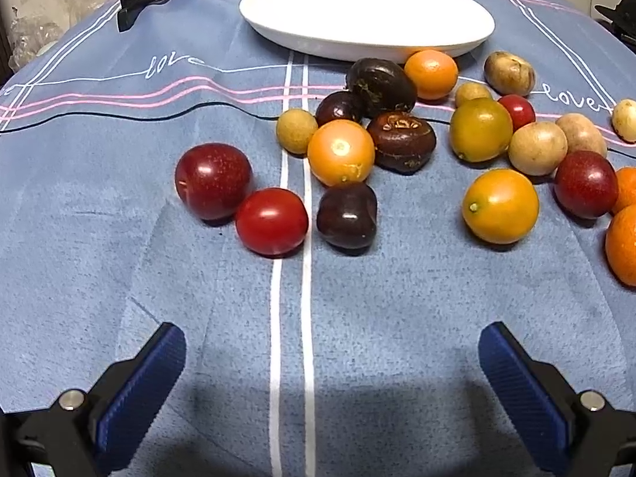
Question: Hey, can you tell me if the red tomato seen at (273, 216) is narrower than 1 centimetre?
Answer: no

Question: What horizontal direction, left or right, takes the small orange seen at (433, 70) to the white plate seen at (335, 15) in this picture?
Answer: left

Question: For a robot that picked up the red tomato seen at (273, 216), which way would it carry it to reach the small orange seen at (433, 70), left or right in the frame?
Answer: right

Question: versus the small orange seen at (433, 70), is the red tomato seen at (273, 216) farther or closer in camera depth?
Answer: closer

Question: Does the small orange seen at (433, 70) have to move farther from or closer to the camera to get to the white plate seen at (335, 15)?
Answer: farther

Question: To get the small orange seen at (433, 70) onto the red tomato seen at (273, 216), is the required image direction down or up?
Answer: down

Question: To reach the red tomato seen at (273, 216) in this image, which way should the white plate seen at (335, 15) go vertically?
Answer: down

